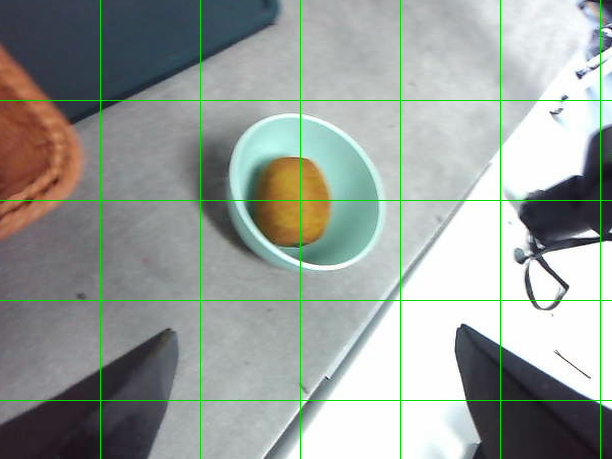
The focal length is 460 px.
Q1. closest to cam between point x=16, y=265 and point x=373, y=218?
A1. Point x=16, y=265.

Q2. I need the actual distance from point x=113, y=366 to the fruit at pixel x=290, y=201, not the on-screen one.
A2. 23.3 centimetres.

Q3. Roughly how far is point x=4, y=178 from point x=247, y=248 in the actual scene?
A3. 15.6 centimetres.

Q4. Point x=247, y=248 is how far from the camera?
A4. 34.5 centimetres.

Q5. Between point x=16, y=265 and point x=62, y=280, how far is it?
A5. 2.5 centimetres.

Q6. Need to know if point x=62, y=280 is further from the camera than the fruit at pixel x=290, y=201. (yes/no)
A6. No.

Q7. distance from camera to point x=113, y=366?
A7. 10.0 centimetres.

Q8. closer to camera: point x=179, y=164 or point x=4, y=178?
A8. Point x=4, y=178.

